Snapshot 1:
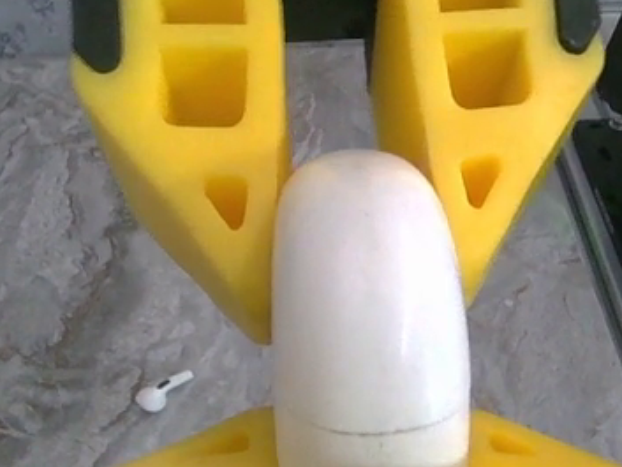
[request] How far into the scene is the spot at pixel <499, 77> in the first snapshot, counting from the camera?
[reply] Around 0.093 m
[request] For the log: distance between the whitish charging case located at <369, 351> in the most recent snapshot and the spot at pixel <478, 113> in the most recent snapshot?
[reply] Around 0.037 m
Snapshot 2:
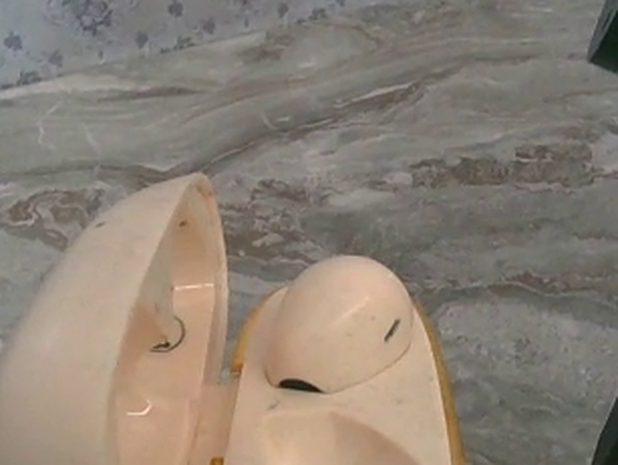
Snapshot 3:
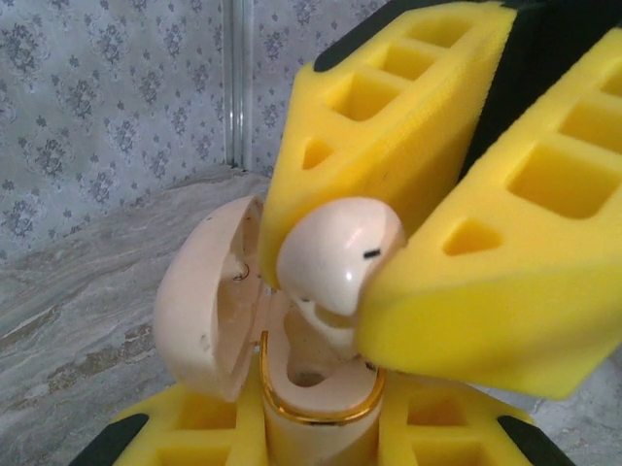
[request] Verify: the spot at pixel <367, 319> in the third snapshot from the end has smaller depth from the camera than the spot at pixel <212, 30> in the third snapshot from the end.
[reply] Yes
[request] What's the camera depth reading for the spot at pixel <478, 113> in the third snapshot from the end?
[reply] Around 0.085 m
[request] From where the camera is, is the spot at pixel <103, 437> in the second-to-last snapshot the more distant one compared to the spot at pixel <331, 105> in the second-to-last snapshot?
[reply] No
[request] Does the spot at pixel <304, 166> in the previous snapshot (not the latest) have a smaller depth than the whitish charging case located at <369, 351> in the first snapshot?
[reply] No
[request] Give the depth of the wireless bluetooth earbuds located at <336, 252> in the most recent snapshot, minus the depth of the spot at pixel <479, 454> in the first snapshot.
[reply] -0.029 m
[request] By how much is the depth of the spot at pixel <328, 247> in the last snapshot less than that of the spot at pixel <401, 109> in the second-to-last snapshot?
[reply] 0.476 m
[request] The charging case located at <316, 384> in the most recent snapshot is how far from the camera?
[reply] Around 0.065 m
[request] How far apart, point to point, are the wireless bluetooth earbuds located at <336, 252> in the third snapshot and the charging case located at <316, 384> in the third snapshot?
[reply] Around 0.031 m
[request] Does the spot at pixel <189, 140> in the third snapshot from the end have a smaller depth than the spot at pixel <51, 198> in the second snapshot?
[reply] Yes
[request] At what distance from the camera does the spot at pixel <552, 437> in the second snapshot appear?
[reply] Around 0.335 m
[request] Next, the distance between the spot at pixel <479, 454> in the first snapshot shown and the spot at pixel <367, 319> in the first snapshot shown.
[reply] Around 0.022 m
